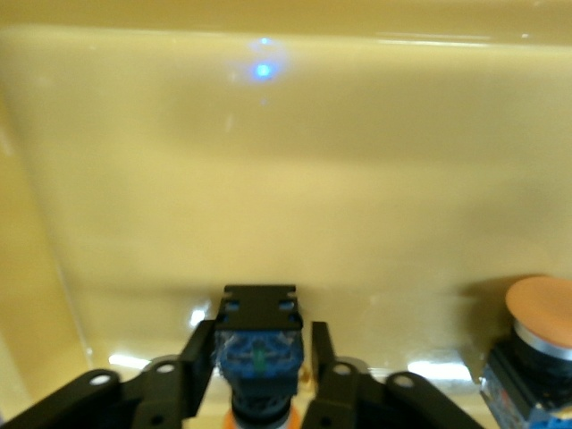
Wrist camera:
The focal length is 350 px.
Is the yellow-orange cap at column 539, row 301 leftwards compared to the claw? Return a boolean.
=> false
